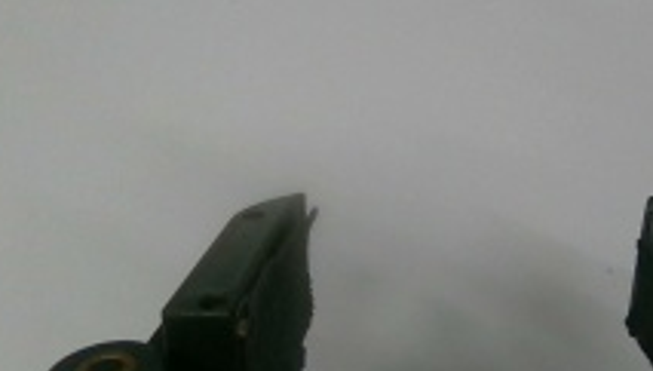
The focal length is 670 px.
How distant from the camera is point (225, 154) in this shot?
0.554 ft

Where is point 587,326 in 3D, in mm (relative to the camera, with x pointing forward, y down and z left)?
(135, 30, -55)

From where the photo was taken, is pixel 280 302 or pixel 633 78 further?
pixel 633 78

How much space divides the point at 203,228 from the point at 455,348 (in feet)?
0.21

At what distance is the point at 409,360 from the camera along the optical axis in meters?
0.13

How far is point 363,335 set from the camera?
13.9 centimetres

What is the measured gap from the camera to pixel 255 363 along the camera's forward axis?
0.07 m

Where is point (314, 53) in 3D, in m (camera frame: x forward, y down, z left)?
(0.188, -0.036, 0.003)

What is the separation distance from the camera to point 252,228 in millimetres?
91

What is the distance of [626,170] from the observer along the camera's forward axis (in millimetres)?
158

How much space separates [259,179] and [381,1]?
7.1 centimetres

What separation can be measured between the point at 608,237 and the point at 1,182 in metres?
0.14

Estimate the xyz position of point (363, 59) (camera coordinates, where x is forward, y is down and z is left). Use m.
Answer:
(0.186, -0.034, -0.011)

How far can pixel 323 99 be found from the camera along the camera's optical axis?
178 mm

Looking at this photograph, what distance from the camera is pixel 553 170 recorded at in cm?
16.0

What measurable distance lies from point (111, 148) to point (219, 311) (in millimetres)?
112

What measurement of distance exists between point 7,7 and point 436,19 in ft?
0.41

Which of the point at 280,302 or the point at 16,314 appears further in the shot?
the point at 16,314

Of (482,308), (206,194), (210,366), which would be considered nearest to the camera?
(210,366)

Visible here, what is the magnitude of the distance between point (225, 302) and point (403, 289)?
7.7 centimetres

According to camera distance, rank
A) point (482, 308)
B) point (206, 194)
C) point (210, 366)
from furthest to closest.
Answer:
point (206, 194) > point (482, 308) > point (210, 366)

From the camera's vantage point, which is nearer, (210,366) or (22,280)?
(210,366)

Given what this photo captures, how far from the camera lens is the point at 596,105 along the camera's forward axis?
0.17 metres
